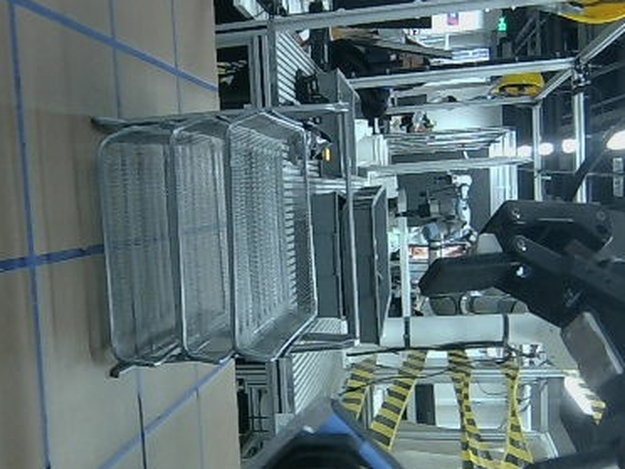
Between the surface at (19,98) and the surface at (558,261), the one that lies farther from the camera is the surface at (19,98).
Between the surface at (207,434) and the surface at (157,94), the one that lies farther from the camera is the surface at (207,434).
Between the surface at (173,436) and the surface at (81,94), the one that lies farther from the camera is the surface at (173,436).
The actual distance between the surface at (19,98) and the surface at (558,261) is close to 50 cm.
